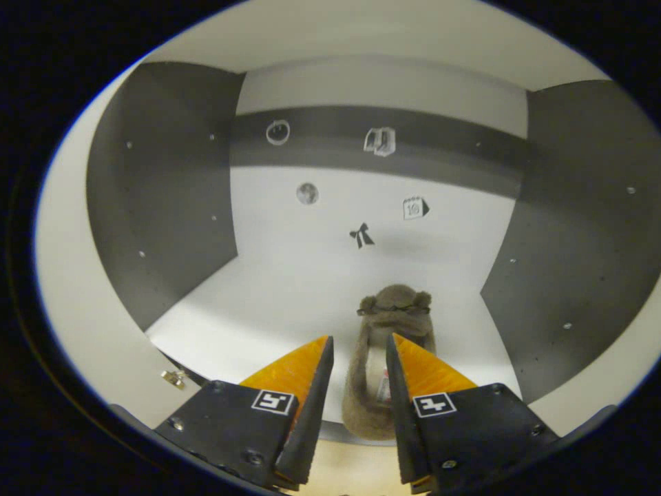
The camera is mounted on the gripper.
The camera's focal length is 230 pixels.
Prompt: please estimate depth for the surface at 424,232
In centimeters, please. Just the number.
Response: 31.9

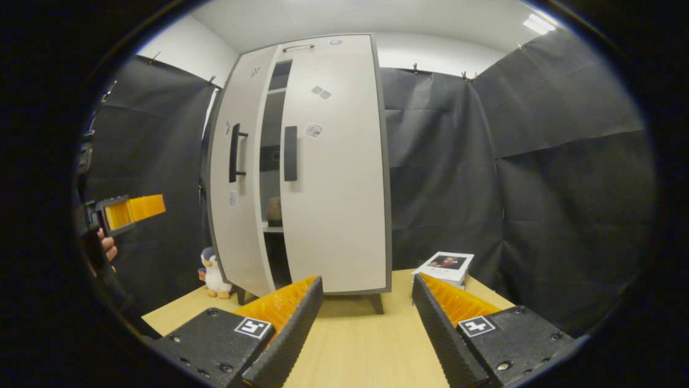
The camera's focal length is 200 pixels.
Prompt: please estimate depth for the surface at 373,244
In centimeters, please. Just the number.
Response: 47.5

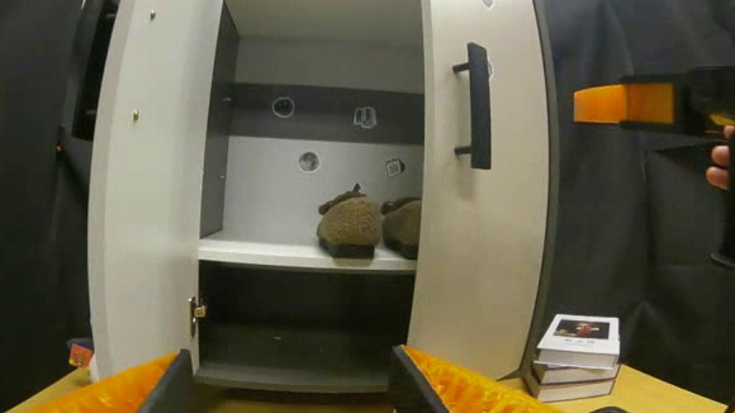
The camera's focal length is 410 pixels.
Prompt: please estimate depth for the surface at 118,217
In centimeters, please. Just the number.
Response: 25.3

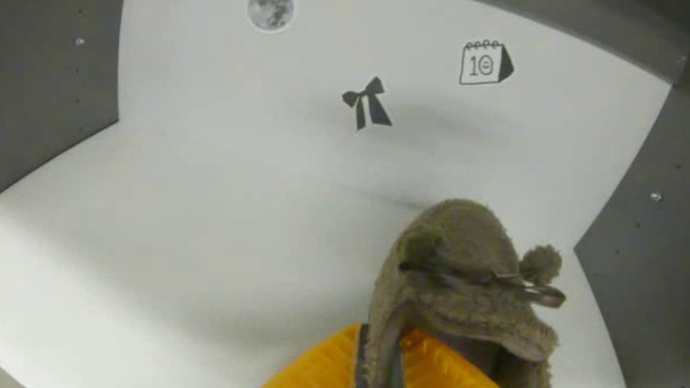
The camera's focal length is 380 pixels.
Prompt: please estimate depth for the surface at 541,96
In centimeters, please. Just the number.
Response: 24.1

